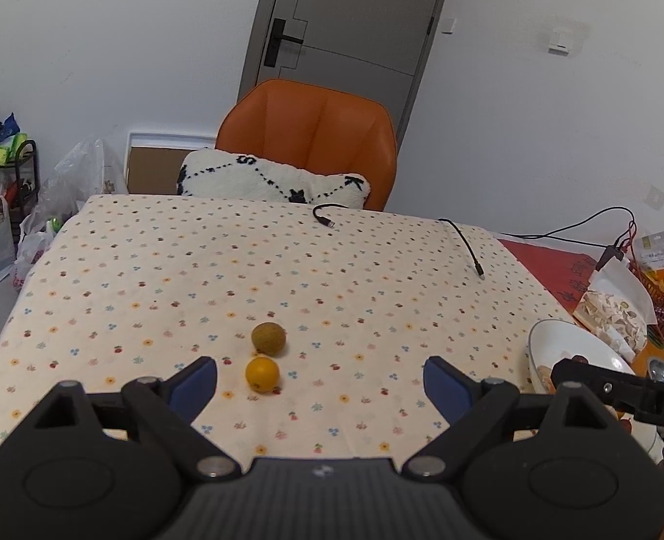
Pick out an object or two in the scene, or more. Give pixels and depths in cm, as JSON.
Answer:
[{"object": "rack", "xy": [32, 164], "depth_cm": 122.3}, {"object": "orange chair", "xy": [312, 136], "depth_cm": 94.0}, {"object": "small orange fruit", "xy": [262, 374], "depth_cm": 24.4}, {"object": "brownish-green round fruit", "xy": [269, 338], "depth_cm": 27.7}]

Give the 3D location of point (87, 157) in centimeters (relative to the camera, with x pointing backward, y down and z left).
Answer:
(-117.4, -46.8, 99.9)

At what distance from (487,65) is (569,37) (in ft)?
1.420

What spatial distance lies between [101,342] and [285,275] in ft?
0.674

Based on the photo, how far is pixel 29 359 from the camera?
19.8cm

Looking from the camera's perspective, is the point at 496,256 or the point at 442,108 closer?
the point at 496,256

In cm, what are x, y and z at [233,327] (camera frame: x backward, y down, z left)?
(-30.1, 4.9, 8.5)

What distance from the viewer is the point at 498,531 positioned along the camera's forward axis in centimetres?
4.0

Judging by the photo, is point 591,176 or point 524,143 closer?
point 591,176

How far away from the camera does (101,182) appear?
1238mm

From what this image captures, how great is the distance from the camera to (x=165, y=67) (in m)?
1.291

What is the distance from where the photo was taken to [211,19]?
48.52 inches

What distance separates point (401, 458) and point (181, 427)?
20.7 cm

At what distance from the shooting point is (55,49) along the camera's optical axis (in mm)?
1020

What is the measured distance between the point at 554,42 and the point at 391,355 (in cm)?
127.1

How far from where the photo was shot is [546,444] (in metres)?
0.058

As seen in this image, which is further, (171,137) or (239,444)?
(171,137)

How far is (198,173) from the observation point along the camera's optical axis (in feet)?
2.638
